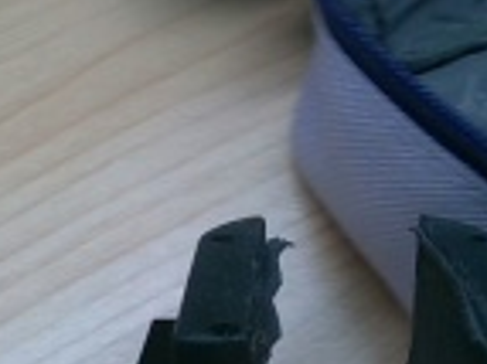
The point at [280, 103] and the point at [407, 124]: which one is nearer to the camera? Use a full sentence. Answer: The point at [280, 103] and the point at [407, 124] differ in depth, and the closer of them is the point at [407, 124].
Now find how far the point at [141, 270] is from the point at [407, 124]. Use a full sentence. Answer: The distance of the point at [407, 124] from the point at [141, 270] is about 70mm.
Verify: the point at [389, 15] has smaller depth from the camera than the point at [141, 270]. Answer: No
What's the z-distance of the point at [59, 294] from the camera? Use a full sentence. Answer: The point at [59, 294] is at a depth of 145mm.
Camera-to-point at [454, 205] range? Use a full sentence. Answer: The distance from the camera to the point at [454, 205] is 94mm.
Tell me how far it is between the point at [454, 205] and the point at [280, 103]. Use a full sentence. Answer: The distance separating the point at [454, 205] and the point at [280, 103] is roughly 82mm.
How far apart, point to point, are the point at [236, 253] and the point at [59, 294]? Use a full sentence. Answer: The real-world distance between the point at [236, 253] and the point at [59, 294] is approximately 63mm.
Please report the distance between the lens and the point at [236, 253]. Use a full sentence. Answer: From the viewpoint of this photo, the point at [236, 253] is 94mm away.
